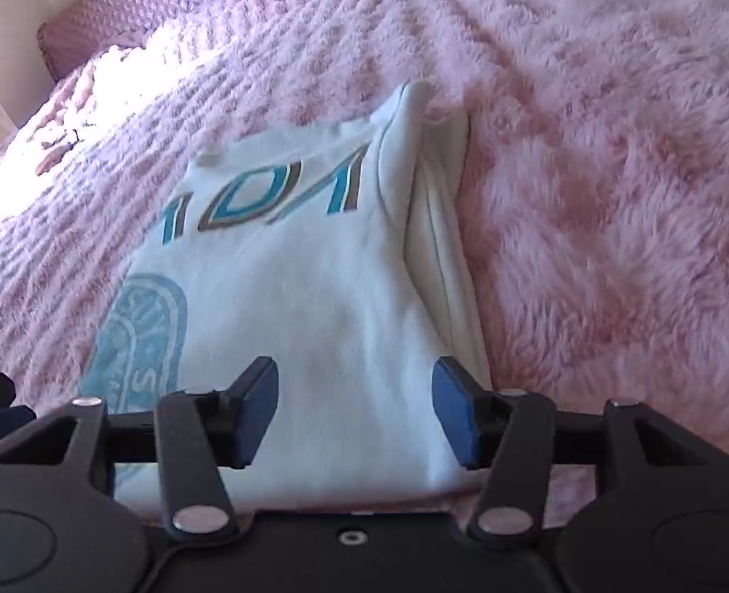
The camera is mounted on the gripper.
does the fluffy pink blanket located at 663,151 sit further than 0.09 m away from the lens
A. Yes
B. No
A
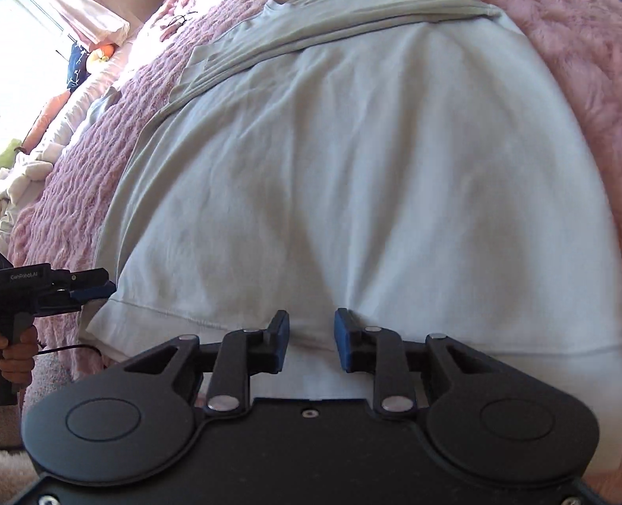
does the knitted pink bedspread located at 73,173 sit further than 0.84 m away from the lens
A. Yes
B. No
B
